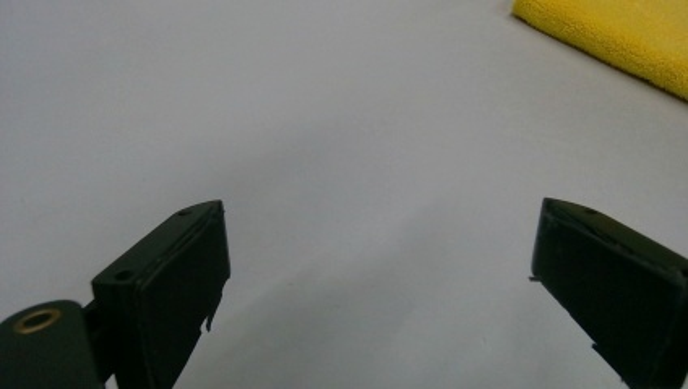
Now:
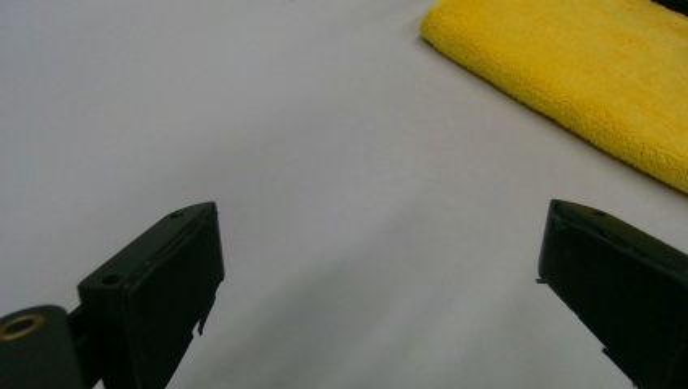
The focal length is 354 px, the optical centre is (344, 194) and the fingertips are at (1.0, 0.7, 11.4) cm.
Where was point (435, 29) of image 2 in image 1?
[529, 6]
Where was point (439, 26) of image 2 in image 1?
[533, 3]
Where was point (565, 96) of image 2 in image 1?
[661, 58]
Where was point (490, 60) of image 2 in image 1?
[585, 30]
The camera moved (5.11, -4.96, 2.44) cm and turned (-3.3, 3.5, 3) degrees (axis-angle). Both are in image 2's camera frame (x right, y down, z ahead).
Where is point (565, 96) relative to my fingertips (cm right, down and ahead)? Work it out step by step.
In image 1: (661, 58)
Lens distortion: small
With the camera's turn undone = (661, 58) rotated by (3.3, -3.5, -3) degrees = (623, 26)
Parallax in y = 26 - 96 = -70 px
Pixels from centre = 26 - 194 = -168 px
Depth = (focal length * move down - pixels from centre * move ahead) / parallax = (354 * (-4.96) - (-168) * 2.44) / (-70) = (-1755.84 - (-409.92)) / (-70) = -1345.92 / (-70) = 19.2 cm
Right of the camera ≈ 12.1 cm
Down from the camera ≈ -5.4 cm
Offset = (right, down, depth) - fingertips = (12.1, -5.4, 19.2) - (1.0, 0.7, 11.4) = (11.1, -6.1, 7.8) cm
Would the fingertips close on that exact spot? no
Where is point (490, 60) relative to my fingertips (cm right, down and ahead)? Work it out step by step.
In image 1: (585, 30)
Lens distortion: small
With the camera's turn undone = (585, 30) rotated by (3.3, -3.5, -3) degrees = (552, 0)
Parallax in x = 552 - 490 = 62 px
Pixels from centre = 552 - 344 = 208 px
Depth = (focal length * move right - pixels from centre * move ahead) / parallax = (354 * 5.11 - 208 * 2.44) / 62 = (1808.94 - 507.52) / 62 = 1301.42 / 62 = 21.0 cm
Right of the camera = (x - centre x) * depth / focal length = (490 - 344) * 21.0 / 354 = 8.7 cm
Down from the camera = (y - centre y) * depth / focal length = (60 - 194) * 21.0 / 354 = -7.9 cm
Offset = (right, down, depth) - fingertips = (8.7, -7.9, 21.0) - (1.0, 0.7, 11.4) = (7.7, -8.6, 9.6) cm
Would the fingertips close on that exact spot? no
